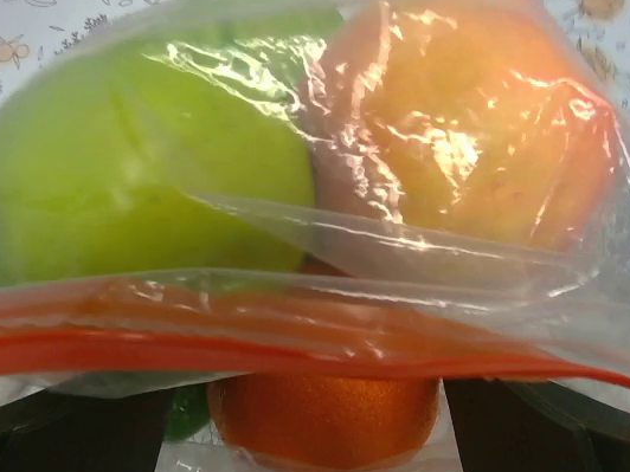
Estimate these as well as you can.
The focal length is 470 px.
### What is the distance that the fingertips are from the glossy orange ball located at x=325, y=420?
1.1 inches

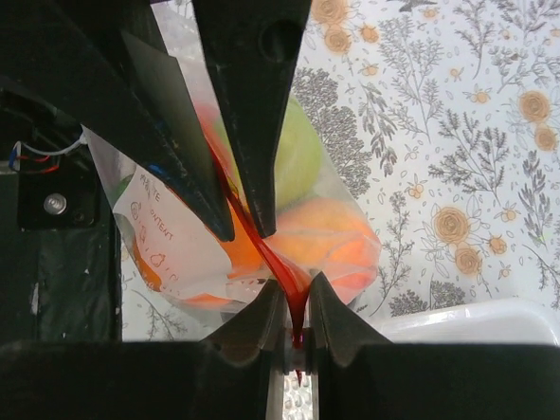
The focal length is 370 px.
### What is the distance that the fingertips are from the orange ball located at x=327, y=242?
1.4 inches

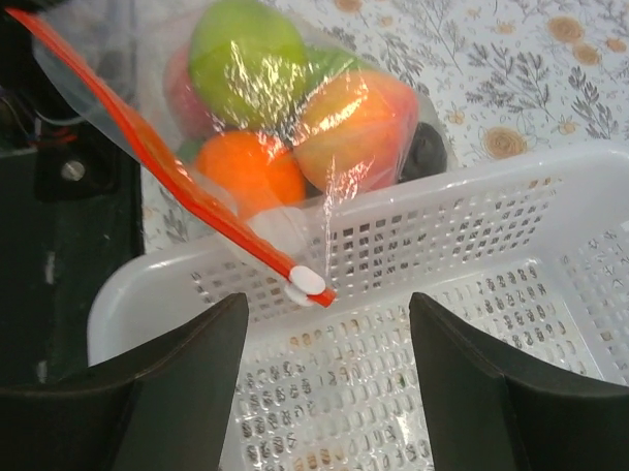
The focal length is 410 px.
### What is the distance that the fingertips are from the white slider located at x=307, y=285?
0.7 inches

